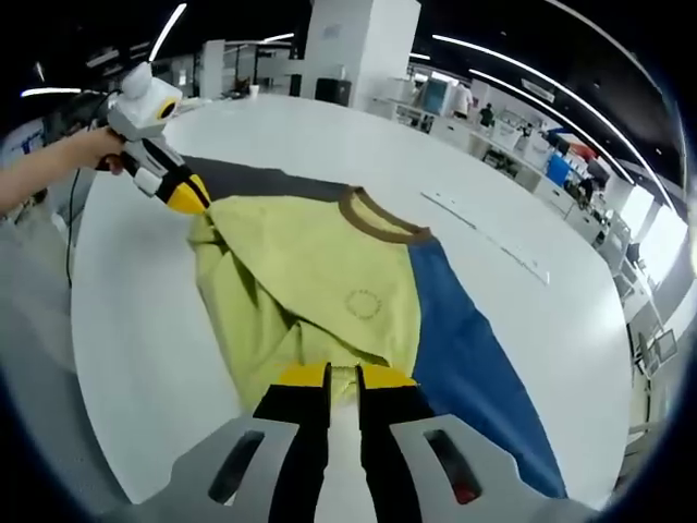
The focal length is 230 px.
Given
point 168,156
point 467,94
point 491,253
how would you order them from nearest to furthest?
point 168,156
point 491,253
point 467,94

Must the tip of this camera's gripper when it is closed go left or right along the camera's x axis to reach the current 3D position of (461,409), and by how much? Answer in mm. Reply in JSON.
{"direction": "right", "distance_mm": 84}

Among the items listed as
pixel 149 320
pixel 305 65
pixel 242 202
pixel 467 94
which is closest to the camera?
pixel 149 320

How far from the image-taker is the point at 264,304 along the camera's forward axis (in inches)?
7.27

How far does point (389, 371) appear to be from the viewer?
97mm

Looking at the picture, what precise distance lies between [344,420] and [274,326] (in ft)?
0.30

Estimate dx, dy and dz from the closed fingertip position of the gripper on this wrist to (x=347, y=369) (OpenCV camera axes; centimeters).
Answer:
(-0.9, 2.2, 2.6)

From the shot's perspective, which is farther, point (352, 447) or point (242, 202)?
point (242, 202)

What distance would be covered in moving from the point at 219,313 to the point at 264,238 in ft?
0.32

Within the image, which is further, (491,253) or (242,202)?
(491,253)

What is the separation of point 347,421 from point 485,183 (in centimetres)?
65.8

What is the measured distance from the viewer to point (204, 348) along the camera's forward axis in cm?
15.3

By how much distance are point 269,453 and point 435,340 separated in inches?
7.03

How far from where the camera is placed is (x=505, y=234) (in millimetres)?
360

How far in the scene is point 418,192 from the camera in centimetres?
39.8

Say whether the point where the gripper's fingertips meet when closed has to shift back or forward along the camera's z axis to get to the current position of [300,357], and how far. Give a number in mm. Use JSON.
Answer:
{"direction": "forward", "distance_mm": 29}

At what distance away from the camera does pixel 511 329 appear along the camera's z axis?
0.21 metres

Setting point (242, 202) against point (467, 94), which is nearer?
point (242, 202)

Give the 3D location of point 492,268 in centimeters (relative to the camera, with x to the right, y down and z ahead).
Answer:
(21.2, 0.9, 28.2)

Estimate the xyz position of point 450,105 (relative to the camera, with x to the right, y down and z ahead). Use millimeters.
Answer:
(1024, -1530, 1686)

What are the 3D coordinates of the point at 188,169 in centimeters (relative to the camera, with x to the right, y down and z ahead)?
(-19.2, -11.5, 22.0)

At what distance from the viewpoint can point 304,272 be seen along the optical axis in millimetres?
222

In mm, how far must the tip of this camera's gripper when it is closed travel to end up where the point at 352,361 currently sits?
36

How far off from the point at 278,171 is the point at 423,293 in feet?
1.00

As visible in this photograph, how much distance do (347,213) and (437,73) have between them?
518.2cm

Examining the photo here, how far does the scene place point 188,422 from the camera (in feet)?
0.36

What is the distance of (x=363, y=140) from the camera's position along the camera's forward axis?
1.899 feet
